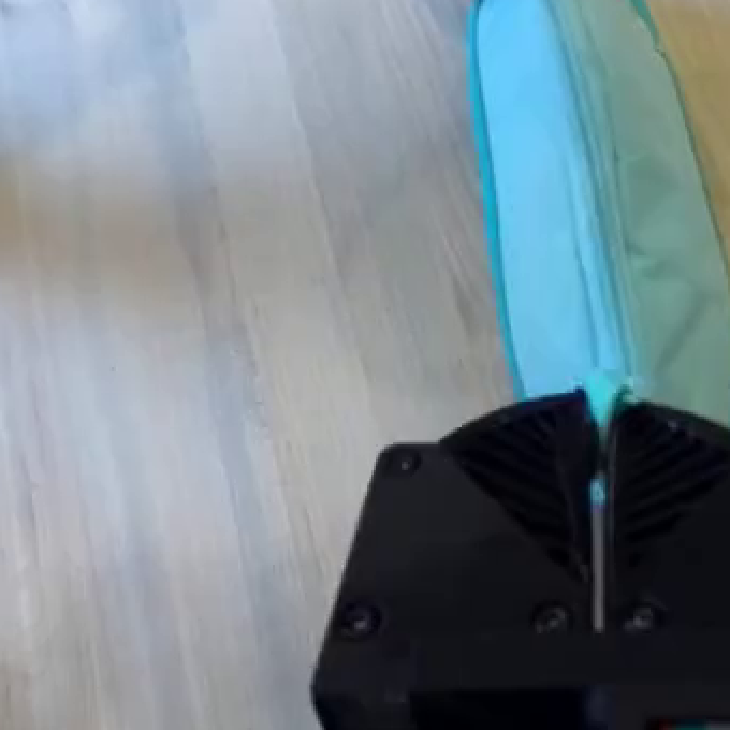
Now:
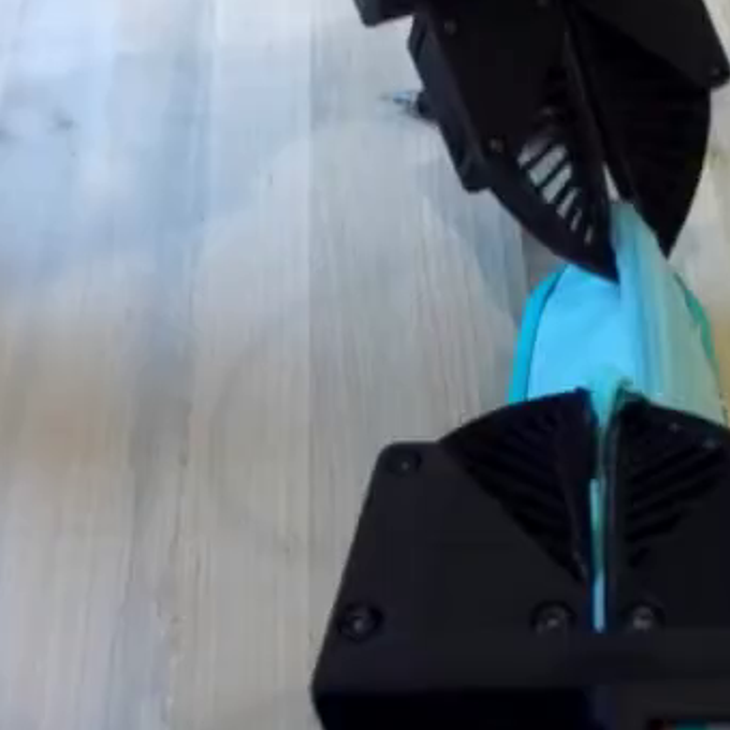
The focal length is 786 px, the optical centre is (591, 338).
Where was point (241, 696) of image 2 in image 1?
[314, 403]
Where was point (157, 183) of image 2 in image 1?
[140, 14]
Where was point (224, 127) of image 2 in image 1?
out of view
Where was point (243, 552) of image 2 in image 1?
[288, 296]
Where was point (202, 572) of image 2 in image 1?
[260, 318]
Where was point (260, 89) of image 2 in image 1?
out of view
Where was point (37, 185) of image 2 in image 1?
[45, 43]
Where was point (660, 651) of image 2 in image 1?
on the gripper
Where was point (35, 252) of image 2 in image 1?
[61, 99]
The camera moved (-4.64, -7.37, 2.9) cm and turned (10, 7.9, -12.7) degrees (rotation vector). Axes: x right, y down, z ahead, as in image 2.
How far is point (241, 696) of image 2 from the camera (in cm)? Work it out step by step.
Same point in image 1: (314, 403)
Lens distortion: small
Corrected for the turn = (314, 403) rotated by (-10, -7.9, 12.7) degrees = (153, 470)
Shift in y = 470 - 696 = -226 px
Pixels from centre = 470 - 338 = 132 px
Depth = (focal length * move down - pixels from centre * move ahead) / shift = (786 * (-7.37) - 132 * 2.9) / (-226) = (-5792.82 - 382.8) / (-226) = -6175.62 / (-226) = 27.3 cm
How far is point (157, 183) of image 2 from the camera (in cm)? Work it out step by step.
Same point in image 1: (140, 14)
Lens distortion: small
Corrected for the turn = (140, 14) rotated by (-10, -7.9, 12.7) degrees = (93, 42)
Shift in y = 42 - 183 = -141 px
Pixels from centre = 42 - 338 = -296 px
Depth = (focal length * move down - pixels from centre * move ahead) / shift = (786 * (-7.37) - (-296) * 2.9) / (-141) = (-5792.82 - (-858.4)) / (-141) = -4934.42 / (-141) = 35.0 cm
